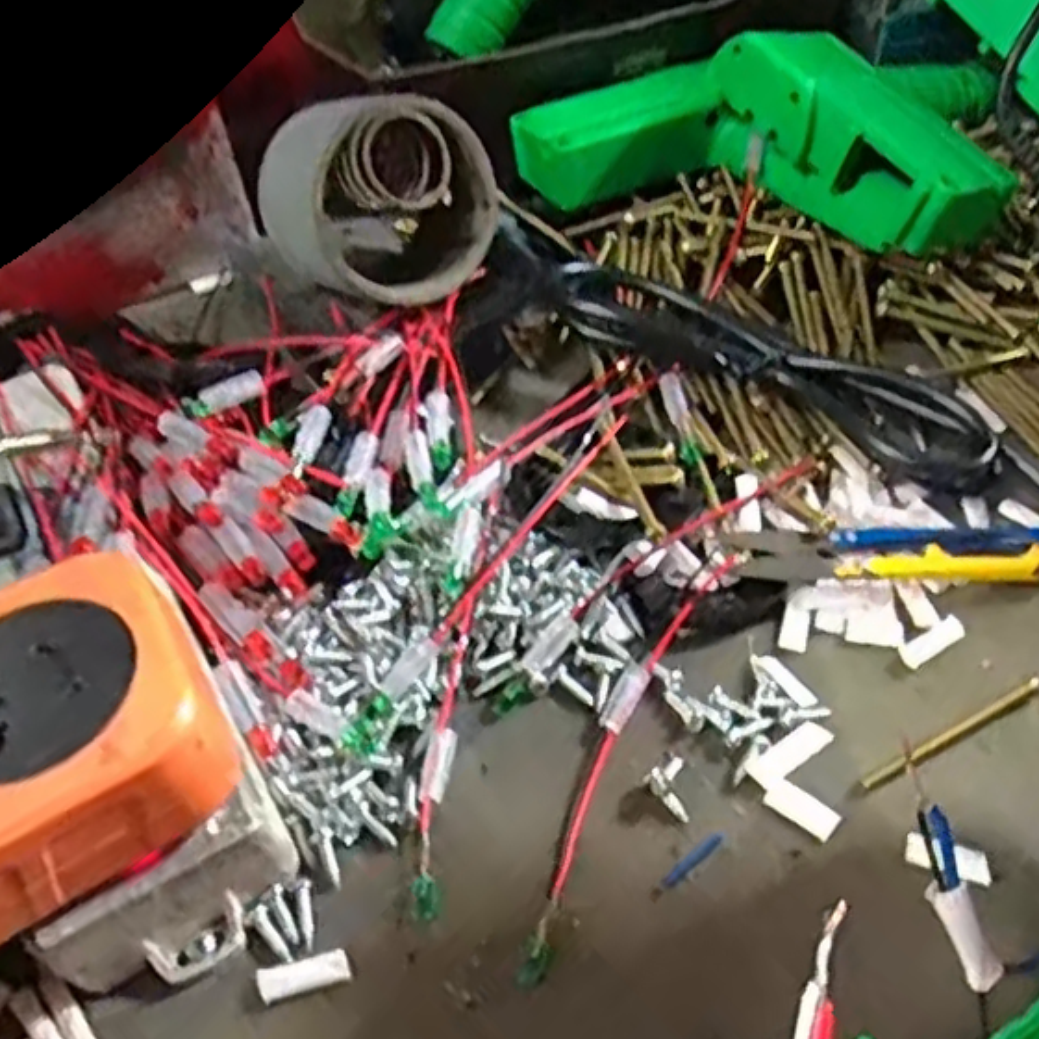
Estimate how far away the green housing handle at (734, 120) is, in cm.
40.0
